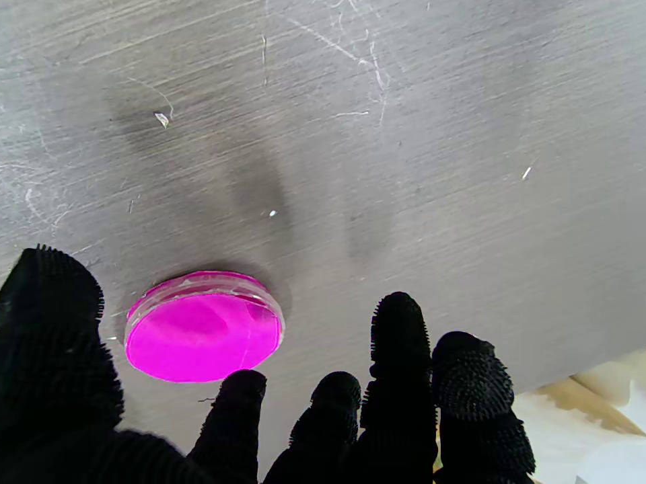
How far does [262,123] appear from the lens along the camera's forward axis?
5.67 inches

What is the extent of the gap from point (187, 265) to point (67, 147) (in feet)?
0.24

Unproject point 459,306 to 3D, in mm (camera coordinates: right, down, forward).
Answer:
(100, 48, 279)

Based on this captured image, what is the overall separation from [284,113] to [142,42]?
0.174 feet

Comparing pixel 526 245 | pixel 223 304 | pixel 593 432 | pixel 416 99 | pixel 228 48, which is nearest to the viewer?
pixel 228 48

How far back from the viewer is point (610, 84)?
18.5 centimetres

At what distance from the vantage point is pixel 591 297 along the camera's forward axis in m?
0.34

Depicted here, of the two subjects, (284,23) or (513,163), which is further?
(513,163)

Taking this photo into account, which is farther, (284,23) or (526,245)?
(526,245)

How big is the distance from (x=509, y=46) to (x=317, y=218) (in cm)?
10.5

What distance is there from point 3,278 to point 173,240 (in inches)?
2.96

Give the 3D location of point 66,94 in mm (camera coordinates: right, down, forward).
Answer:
(-85, -49, 116)

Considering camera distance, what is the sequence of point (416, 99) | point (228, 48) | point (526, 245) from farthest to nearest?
point (526, 245) → point (416, 99) → point (228, 48)

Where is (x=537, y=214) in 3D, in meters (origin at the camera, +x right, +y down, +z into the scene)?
(0.130, -0.016, 0.235)

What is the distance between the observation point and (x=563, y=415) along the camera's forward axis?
0.43 meters

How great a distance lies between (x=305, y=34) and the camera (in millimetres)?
129

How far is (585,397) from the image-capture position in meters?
0.44

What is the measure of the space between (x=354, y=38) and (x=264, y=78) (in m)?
0.04

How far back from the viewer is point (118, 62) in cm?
11.6

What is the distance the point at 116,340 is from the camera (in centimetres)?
19.4

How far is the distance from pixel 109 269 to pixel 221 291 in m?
0.05

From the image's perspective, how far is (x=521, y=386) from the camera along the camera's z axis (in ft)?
1.41

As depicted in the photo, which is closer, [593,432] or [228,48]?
[228,48]
